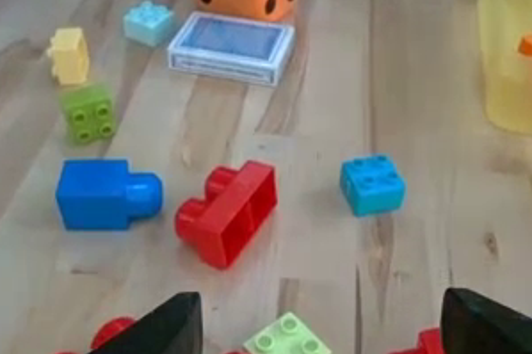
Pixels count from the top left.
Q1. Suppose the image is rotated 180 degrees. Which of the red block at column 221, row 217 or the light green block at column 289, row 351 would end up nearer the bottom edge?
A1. the red block

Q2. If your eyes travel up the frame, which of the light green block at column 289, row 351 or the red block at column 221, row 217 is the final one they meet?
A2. the red block

